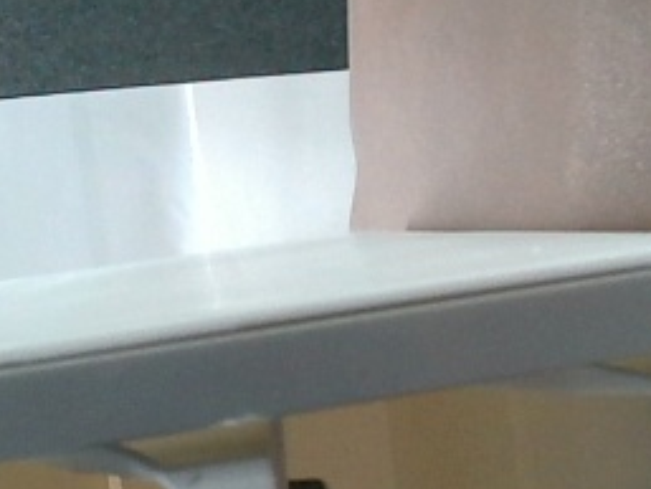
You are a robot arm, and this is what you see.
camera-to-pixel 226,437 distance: 12.4 cm
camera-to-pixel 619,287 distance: 12.1 cm
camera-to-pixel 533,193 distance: 27.9 cm
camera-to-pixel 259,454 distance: 12.4 cm
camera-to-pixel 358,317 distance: 11.8 cm
